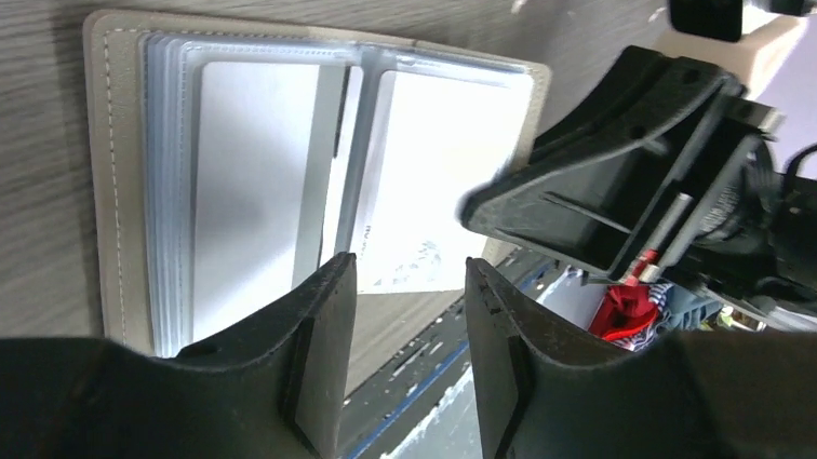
(1) How far must the fingertips go to be at the card holder at [296, 143]? Reply in plain English.
Solution: 5.1 cm from the fingertips.
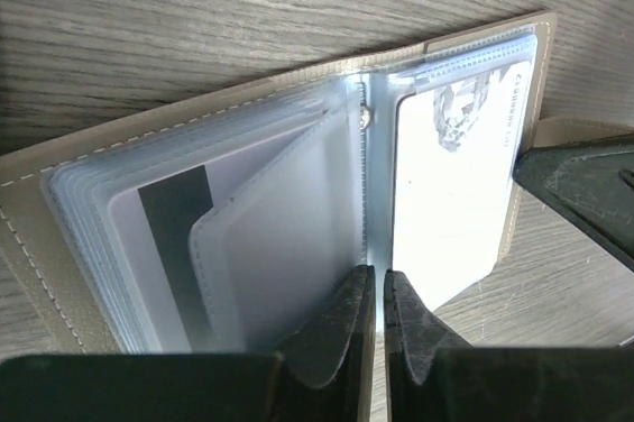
(2) How far must the fingertips go to be at the white credit card? Reply in plain English.
Solution: 5.3 cm from the fingertips.
